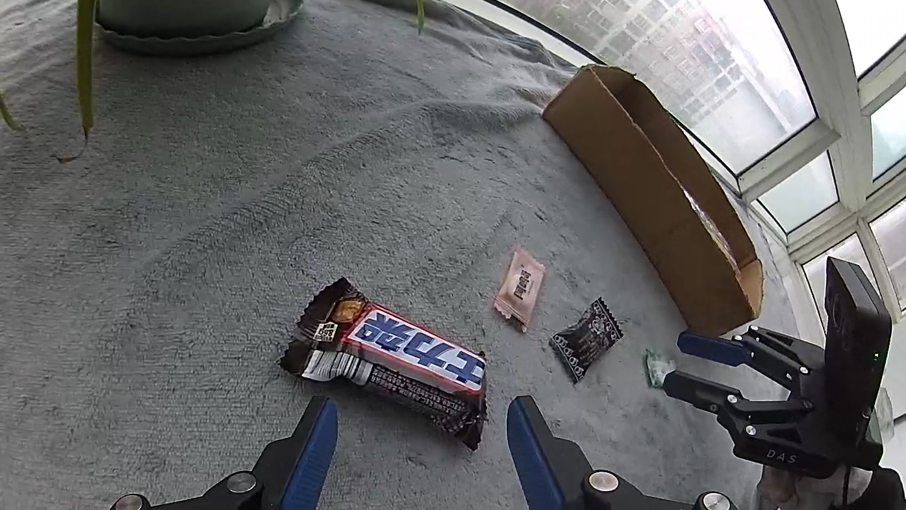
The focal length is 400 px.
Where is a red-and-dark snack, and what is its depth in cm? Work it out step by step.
Location: (349, 337)
Endpoints: (300, 318), (484, 396)
Apparent size = sqrt((484 - 300)**2 + (396 - 318)**2) = 200 px
Actual size ~ 7.2 cm
Depth = focal length * actual size / apparent size = 400 * 7.2 / 200 = 14.4 cm
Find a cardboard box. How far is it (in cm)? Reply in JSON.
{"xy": [637, 153], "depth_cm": 25.6}
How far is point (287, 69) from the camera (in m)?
0.194
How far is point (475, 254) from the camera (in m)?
0.197
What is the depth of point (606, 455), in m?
0.186
